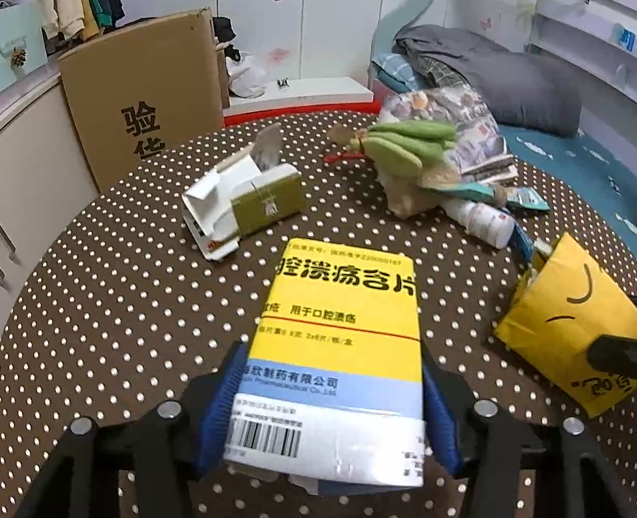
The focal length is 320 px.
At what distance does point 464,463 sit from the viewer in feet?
0.192

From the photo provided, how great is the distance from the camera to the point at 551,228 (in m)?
0.227

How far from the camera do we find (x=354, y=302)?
0.371 ft

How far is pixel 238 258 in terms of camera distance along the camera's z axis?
0.645 feet

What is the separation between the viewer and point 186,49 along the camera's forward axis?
654 mm

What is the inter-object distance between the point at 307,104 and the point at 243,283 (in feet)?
4.190

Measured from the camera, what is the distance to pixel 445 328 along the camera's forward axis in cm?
16.5

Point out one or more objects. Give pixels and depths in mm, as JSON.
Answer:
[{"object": "polka-dot table", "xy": [90, 334], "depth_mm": 153}, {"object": "yellow medicine box", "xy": [338, 349], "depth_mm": 98}, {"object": "green-and-white carton", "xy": [240, 202], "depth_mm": 188}]

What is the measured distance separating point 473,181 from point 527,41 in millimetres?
2213

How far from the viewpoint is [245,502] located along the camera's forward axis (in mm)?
104

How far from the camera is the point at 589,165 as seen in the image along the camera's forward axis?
0.992 m

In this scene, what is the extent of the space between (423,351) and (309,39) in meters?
1.643

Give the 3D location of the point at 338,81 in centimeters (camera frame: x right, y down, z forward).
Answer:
(9.5, -90.0, 143.1)

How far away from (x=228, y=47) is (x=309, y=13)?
17.47 inches

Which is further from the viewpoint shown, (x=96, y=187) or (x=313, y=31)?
(x=313, y=31)

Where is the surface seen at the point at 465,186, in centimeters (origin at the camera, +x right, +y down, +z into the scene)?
(10.2, -5.1, 20.2)

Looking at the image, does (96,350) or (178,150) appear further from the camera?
(178,150)

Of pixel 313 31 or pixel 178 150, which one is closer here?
pixel 178 150
